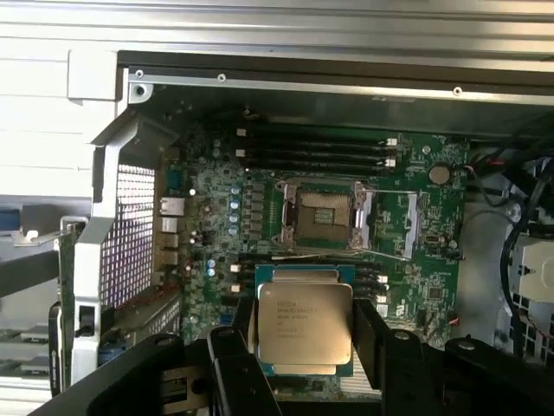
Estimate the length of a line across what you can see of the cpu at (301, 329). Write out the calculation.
Physical size ≈ 4.3 cm
Endpoints: (301, 374), (302, 265)
Apparent size = sqrt((302 - 301)^2 + (374 - 265)^2) = 109 px
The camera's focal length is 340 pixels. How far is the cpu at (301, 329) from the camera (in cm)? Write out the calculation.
Depth = focal length * physical size / apparent size = 340 * 4.3 / 109 = 13.4 cm
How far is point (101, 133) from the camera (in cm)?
21.2
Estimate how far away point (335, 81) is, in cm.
20.1
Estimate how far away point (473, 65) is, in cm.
35.6
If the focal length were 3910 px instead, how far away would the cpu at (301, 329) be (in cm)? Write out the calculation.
Depth = focal length * physical size / apparent size = 3910 * 4.3 / 109 = 154.2 cm
